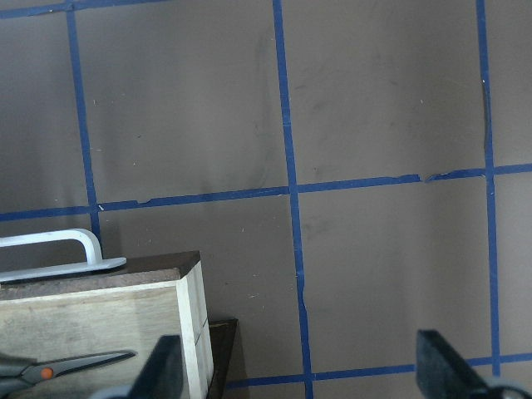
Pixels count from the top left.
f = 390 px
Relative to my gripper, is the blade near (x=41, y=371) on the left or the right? The blade near (x=41, y=371) lies to the gripper's left.
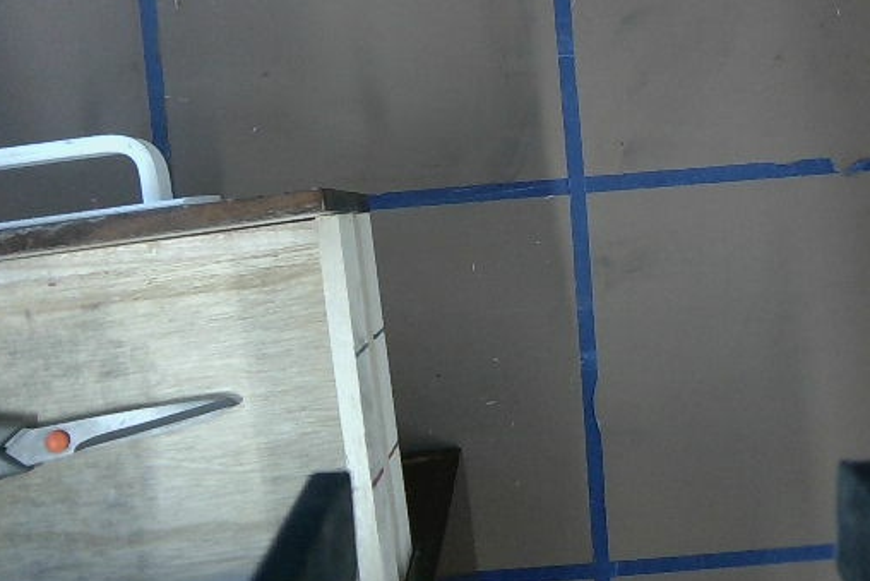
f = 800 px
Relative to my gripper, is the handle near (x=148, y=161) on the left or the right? The handle near (x=148, y=161) lies to the gripper's left.
